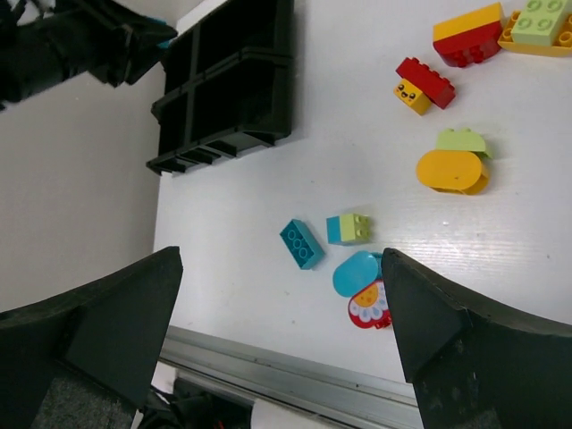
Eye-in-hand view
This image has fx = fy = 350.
Q1. For a person standing where the camera is and facing the same way, which hand, right or left, is farther from the yellow brick near column 474, row 20? Format: JSON
A1. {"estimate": "left"}

Q2. If a bug swapped left and right in a detector, which object would it wrongly call the left one, the lime-green brick near column 354, row 225 or the yellow brick near column 474, row 20? Format: JSON
A2. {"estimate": "the yellow brick"}

Q3. When the gripper slides sideways to push the lime-green brick near column 354, row 225, which side of the gripper trails, right or left, from the camera's view? Format: JSON
A3. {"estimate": "left"}

Q4. If pixels are streamed from the bottom row upward, does the yellow brick near column 474, row 20 arrive after the lime-green brick near column 354, row 225? Format: JSON
A4. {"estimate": "yes"}

